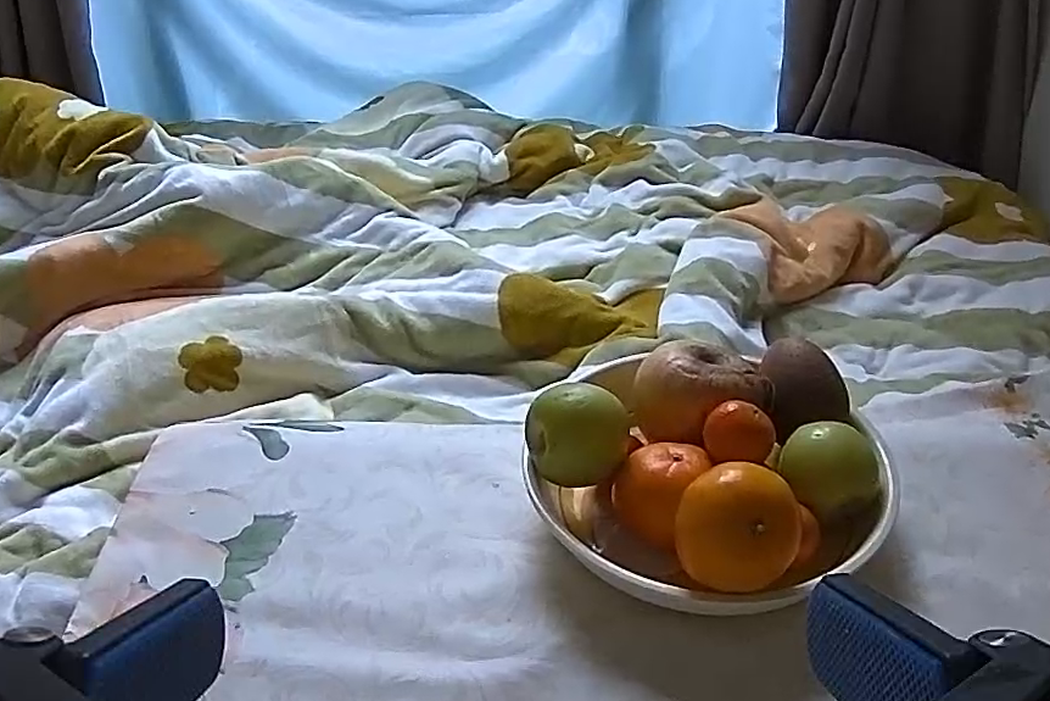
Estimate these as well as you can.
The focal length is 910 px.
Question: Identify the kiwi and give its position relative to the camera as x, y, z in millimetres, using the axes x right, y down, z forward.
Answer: (156, 5, 469)

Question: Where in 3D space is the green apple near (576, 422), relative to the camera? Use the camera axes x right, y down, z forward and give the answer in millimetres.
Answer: (30, 20, 432)

